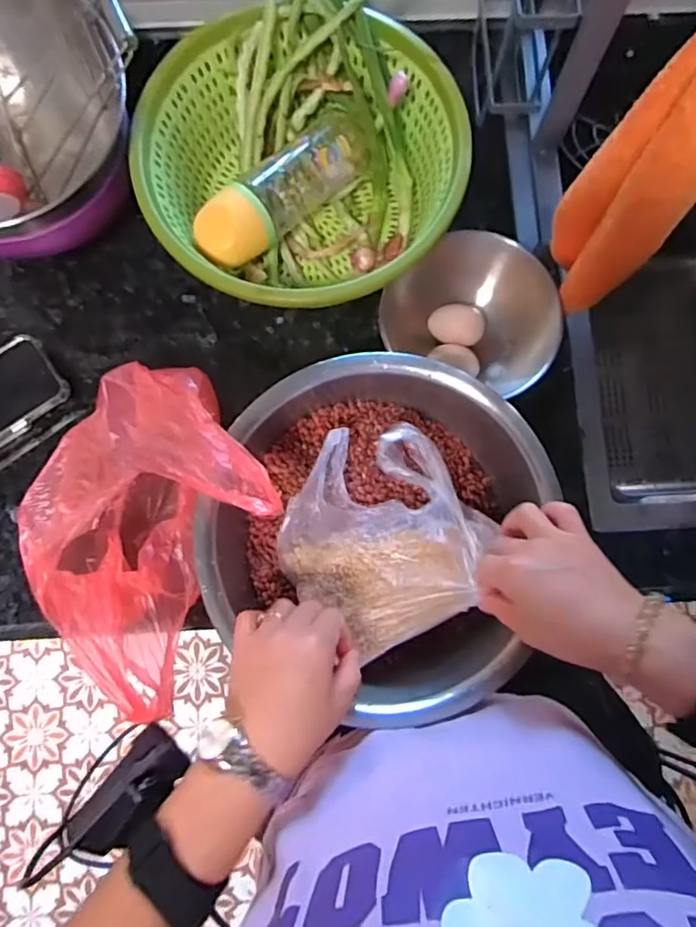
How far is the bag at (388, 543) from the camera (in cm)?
47.7
